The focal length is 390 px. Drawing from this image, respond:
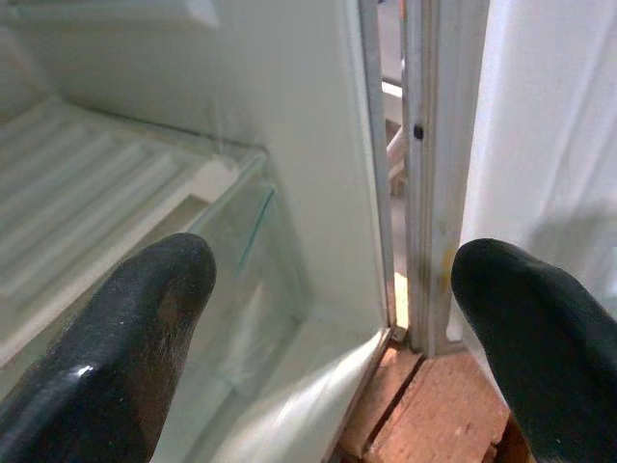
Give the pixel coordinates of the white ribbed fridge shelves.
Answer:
(95, 211)

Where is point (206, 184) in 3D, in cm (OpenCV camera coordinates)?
(-6.9, -3.1, 25.1)

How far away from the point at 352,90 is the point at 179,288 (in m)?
0.166

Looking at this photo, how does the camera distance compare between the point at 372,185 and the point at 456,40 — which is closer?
the point at 456,40

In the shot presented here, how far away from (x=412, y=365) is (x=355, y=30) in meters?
0.344

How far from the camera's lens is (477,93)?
0.591ft

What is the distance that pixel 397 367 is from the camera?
418 mm

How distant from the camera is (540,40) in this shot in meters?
0.148

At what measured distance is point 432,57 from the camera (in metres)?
0.180

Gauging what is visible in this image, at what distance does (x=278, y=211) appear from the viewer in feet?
1.046

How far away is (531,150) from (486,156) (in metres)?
0.024

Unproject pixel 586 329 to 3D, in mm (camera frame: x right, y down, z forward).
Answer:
(43, 15, 62)

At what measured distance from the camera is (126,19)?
0.780 feet

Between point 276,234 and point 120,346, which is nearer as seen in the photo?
point 120,346

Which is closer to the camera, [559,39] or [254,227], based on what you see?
[559,39]

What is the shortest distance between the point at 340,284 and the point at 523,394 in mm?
290

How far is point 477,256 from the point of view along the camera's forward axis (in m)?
0.093

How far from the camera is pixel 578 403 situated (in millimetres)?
62
